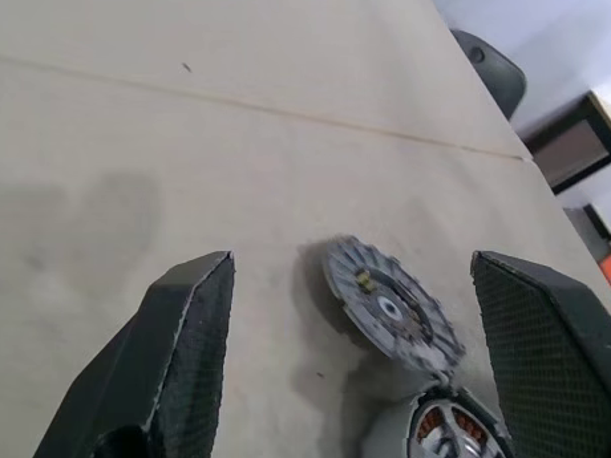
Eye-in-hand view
**Question:** In this picture, how far from the camera is the point at (209, 218)?
**Answer:** Maybe 22.9 centimeters.

**Question:** Between the point at (361, 404) and the point at (466, 181), what's closest to the camera?
**Answer:** That would be the point at (361, 404).

**Question:** I'm trying to figure out if the point at (5, 337) or the point at (353, 396) is closer to the camera. Which?
**Answer:** The point at (5, 337), I think.

**Question:** Estimate how far the point at (353, 396) lies from the point at (322, 388) in the physical scene.
**Answer:** Straight line: 1.9 centimeters.

**Question:** Find the real distance, not the image one, between the point at (361, 404) and the point at (5, 337).
**Answer:** I'd say 14.5 centimeters.

**Question:** Please compute the straight-line distance between the point at (436, 367) and the point at (209, 218).
**Answer:** Somewhere around 12.5 centimeters.

**Question:** Quick one: depth of the point at (436, 367)?
**Answer:** The point at (436, 367) sits about 24.5 centimeters away.

**Question:** Find the distance between the point at (322, 388) and the camera.
**Answer:** I'd say 22.1 centimeters.

